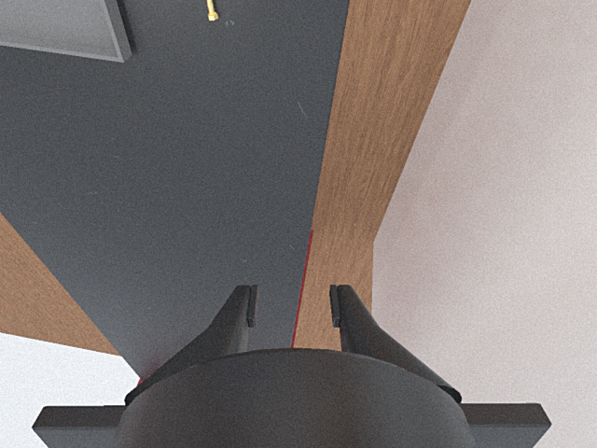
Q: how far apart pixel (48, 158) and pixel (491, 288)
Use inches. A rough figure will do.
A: 29
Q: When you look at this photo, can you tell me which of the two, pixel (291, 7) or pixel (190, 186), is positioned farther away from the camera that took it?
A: pixel (190, 186)
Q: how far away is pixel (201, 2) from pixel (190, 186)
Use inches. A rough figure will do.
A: 9
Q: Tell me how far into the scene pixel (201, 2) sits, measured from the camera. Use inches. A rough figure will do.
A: 12
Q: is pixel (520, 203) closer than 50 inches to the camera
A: Yes.
